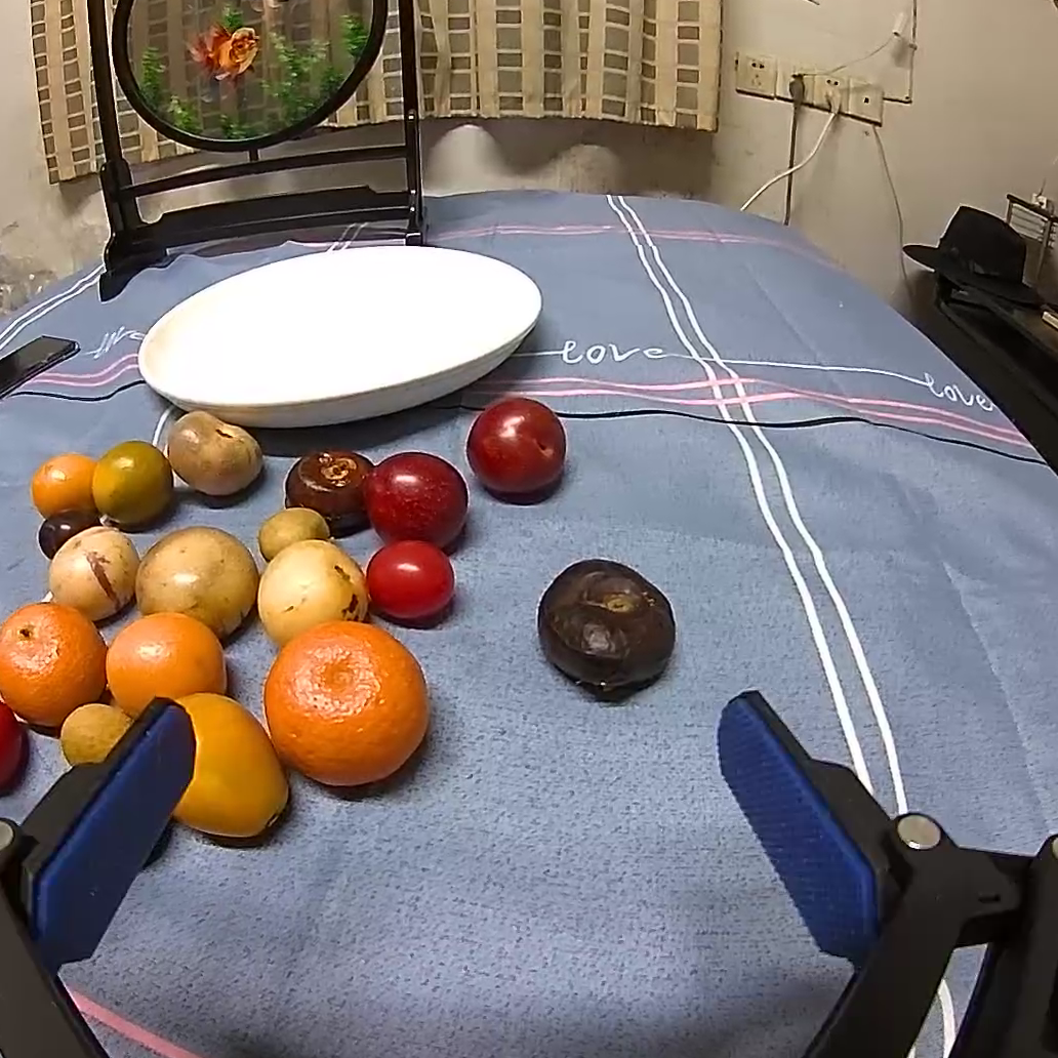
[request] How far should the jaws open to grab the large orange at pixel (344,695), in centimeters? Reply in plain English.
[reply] To fit around the large orange at pixel (344,695), the fingers should spread 4.3 centimeters.
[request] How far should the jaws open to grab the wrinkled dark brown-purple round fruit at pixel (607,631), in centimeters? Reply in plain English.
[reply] To fit around the wrinkled dark brown-purple round fruit at pixel (607,631), the fingers should spread 4.4 centimeters.
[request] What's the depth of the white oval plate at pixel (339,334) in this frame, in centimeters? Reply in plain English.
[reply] Along the camera's viewing axis, the white oval plate at pixel (339,334) is 40.4 centimeters out.
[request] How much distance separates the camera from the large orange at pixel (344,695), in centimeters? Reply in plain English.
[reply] Along the camera's viewing axis, the large orange at pixel (344,695) is 15.3 centimeters out.
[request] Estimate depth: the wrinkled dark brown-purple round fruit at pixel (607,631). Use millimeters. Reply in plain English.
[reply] Looking through the camera, the wrinkled dark brown-purple round fruit at pixel (607,631) is about 182 millimeters away.
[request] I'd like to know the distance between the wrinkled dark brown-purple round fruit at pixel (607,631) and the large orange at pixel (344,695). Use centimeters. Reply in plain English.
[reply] The distance of the wrinkled dark brown-purple round fruit at pixel (607,631) from the large orange at pixel (344,695) is about 7.9 centimeters.
